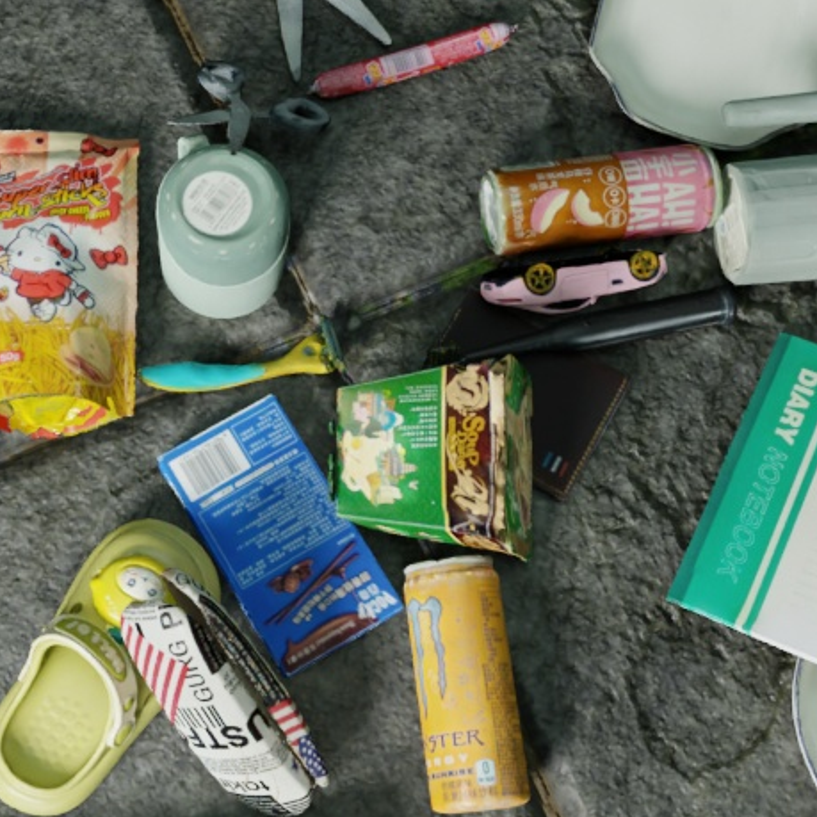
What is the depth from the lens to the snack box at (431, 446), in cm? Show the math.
Edge pixels: (510, 355), (511, 556)
True size parallel to the image plane ~ 12.1 cm
Size in pixels = sqrt((511 - 510)**2 + (556 - 355)**2) = 201 px
Focal length ~ 1630 px
Distance from the camera = focal length * true size / size in pixels = 1630 * 12.1 / 201 = 98.1 cm
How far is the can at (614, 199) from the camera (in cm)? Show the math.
Edge pixels: (481, 213), (719, 185)
True size parallel to the image plane ~ 15.6 cm
Size in pixels = sqrt((719 - 481)**2 + (213 - 185)**2) = 240 px
Distance from the camera = focal length * true size / size in pixels = 1630 * 15.6 / 240 = 106.0 cm
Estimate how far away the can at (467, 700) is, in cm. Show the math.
Edge pixels: (446, 558), (482, 811)
True size parallel to the image plane ~ 15.2 cm
Size in pixels = sqrt((482 - 446)**2 + (811 - 558)**2) = 256 px
Distance from the camera = focal length * true size / size in pixels = 1630 * 15.2 / 256 = 96.8 cm
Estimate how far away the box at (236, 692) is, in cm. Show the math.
Edge pixels: (133, 575), (304, 813)
True size parallel to the image plane ~ 16.8 cm
Size in pixels = sqrt((304 - 133)**2 + (813 - 575)**2) = 293 px
Distance from the camera = focal length * true size / size in pixels = 1630 * 16.8 / 293 = 93.5 cm
